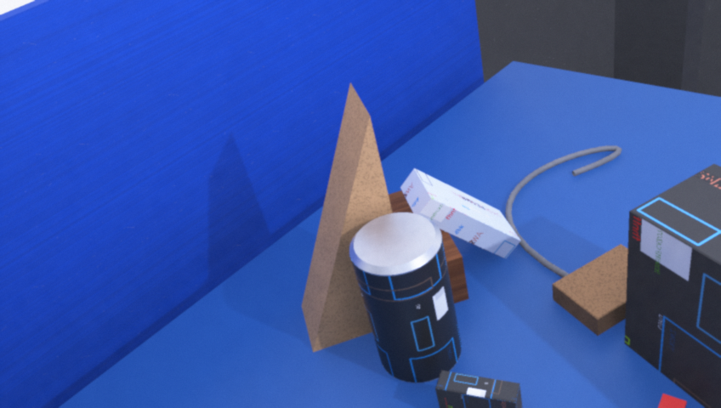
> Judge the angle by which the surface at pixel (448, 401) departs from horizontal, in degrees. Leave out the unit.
90
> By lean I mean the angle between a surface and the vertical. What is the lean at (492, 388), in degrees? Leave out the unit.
90
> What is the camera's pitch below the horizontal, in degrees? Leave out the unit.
35
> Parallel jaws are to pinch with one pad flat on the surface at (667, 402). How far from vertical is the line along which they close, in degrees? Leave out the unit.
0
